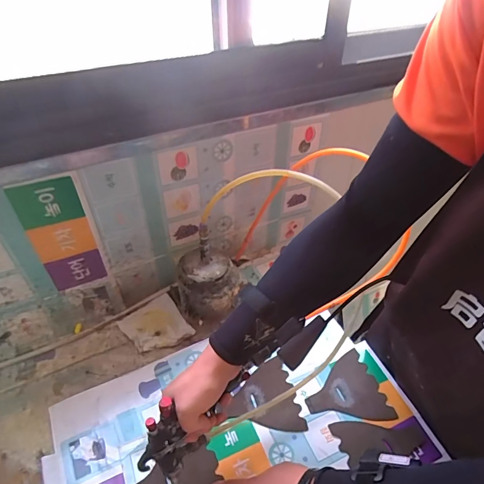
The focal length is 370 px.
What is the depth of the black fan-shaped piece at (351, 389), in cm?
63.1
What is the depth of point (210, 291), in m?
0.631
